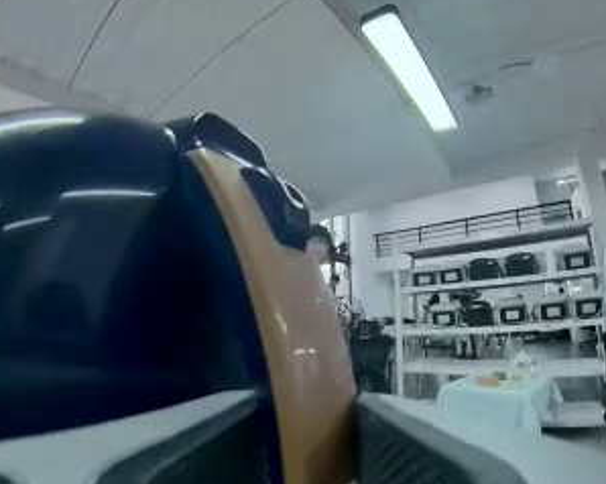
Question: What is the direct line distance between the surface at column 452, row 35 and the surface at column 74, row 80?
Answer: 8.7 ft

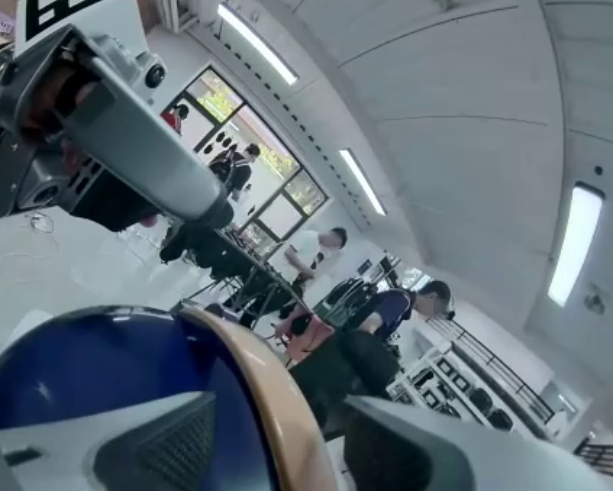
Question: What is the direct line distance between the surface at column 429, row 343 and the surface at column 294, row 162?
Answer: 20.4 ft

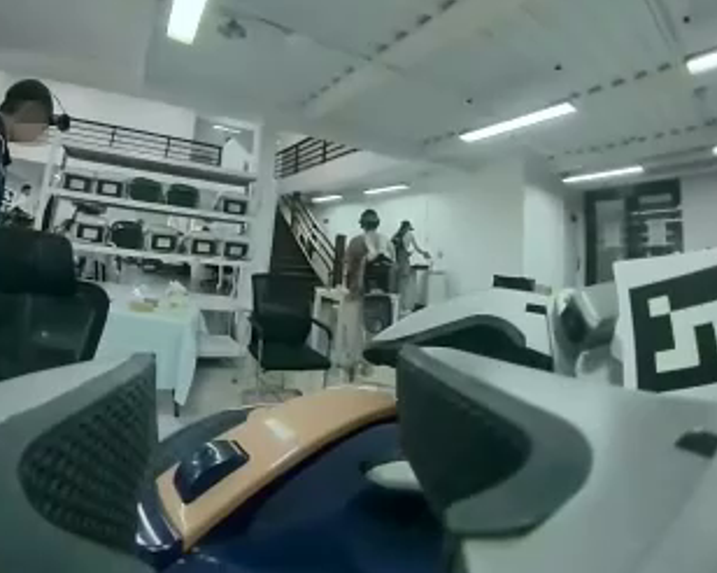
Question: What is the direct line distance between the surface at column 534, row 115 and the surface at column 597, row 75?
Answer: 2.5 ft

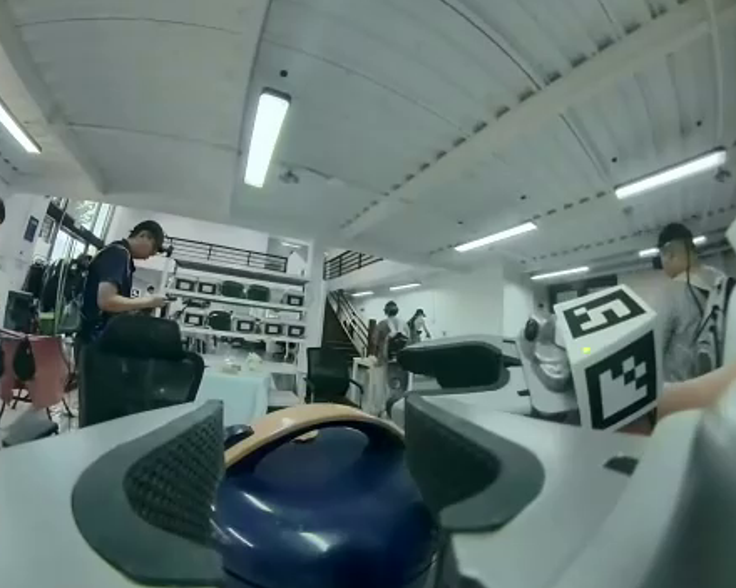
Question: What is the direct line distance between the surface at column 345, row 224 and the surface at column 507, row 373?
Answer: 12.4 ft

